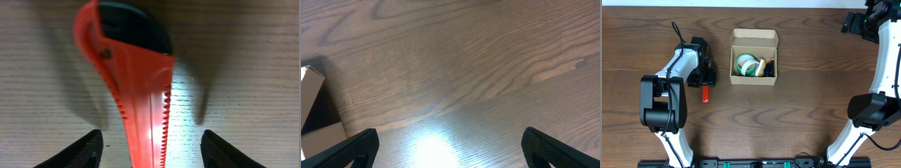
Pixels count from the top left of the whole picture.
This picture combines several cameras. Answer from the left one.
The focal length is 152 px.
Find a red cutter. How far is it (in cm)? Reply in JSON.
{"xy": [139, 97], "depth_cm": 6.9}
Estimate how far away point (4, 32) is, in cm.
6.8
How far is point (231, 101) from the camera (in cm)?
9.3
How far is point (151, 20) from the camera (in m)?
0.064
